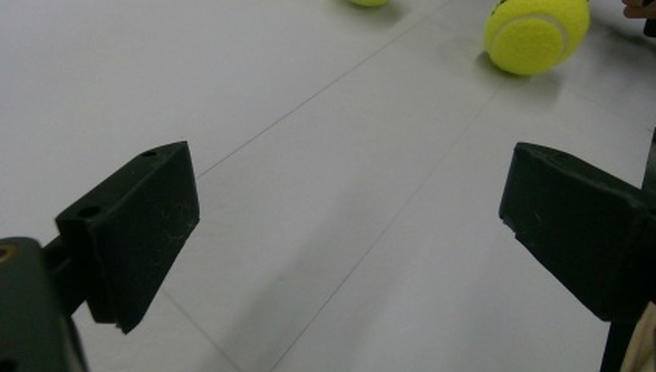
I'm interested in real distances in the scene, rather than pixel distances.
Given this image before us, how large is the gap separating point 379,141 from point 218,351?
141 mm

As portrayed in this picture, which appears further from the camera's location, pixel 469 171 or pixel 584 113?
pixel 584 113

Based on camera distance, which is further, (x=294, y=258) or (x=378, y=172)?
(x=378, y=172)

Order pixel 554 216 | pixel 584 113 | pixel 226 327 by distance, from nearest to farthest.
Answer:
pixel 554 216 < pixel 226 327 < pixel 584 113

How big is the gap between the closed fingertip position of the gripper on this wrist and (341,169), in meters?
0.084

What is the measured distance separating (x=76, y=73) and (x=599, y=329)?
1.052 ft

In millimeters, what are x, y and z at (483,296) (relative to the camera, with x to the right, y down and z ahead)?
(74, 52, 158)

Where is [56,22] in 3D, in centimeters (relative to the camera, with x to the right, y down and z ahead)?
(-19.4, -11.7, 23.8)

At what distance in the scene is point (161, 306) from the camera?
137mm

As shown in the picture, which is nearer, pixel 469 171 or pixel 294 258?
pixel 294 258

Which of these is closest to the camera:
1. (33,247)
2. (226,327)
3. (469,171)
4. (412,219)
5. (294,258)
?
(33,247)

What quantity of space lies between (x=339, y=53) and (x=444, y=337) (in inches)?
8.08

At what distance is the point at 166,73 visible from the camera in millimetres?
218

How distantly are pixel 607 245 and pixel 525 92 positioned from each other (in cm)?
23.6

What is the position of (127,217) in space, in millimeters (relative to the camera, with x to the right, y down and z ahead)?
(-38, 6, 63)

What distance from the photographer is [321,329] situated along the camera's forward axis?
0.463ft

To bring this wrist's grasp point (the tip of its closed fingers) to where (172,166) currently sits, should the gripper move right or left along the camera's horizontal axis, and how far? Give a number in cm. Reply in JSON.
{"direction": "left", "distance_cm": 4.2}

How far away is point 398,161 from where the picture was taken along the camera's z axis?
0.200m

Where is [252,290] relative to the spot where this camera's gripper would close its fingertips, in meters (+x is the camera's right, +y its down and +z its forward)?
(-0.037, 0.050, 0.038)

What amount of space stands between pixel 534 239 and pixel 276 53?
216 millimetres

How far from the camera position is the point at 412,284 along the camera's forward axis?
0.517 feet

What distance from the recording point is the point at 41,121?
0.601ft

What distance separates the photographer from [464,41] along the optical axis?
295 millimetres

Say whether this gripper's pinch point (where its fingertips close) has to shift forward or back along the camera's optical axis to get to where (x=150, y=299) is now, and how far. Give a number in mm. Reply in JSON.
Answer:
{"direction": "back", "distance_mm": 37}

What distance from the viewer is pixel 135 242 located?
0.065 meters

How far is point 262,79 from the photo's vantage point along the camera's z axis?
0.227m

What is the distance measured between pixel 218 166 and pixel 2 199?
0.097m
